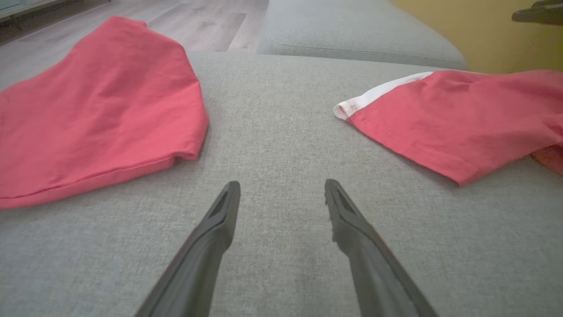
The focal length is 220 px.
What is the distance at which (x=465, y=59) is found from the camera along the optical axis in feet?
1.86

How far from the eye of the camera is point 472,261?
0.438 feet

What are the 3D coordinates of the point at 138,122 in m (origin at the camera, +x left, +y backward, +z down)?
(0.118, -0.175, -0.037)

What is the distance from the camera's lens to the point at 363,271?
6.7 cm

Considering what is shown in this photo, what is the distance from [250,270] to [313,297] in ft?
0.13

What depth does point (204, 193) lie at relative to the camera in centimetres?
15.7

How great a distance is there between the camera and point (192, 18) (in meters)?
1.78

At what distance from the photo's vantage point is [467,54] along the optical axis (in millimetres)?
592

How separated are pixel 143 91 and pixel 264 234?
0.17 m

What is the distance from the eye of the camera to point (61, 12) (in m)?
1.83

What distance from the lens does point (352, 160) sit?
182 millimetres

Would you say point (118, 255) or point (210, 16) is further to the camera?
point (210, 16)

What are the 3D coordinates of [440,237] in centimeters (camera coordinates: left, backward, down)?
(-10.8, -14.2, 4.7)

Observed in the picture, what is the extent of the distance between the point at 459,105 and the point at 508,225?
5.93 inches

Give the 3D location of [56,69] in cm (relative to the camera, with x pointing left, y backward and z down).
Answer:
(20.8, -18.8, -9.1)

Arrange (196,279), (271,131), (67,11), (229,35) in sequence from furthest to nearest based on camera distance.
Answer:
(67,11) > (229,35) > (271,131) > (196,279)

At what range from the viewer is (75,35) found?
1417 millimetres

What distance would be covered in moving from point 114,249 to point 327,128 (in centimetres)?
19.0

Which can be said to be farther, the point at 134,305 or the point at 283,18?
the point at 283,18

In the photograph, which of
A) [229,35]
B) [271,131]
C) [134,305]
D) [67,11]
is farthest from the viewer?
[67,11]

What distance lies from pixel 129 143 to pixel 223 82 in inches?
5.57
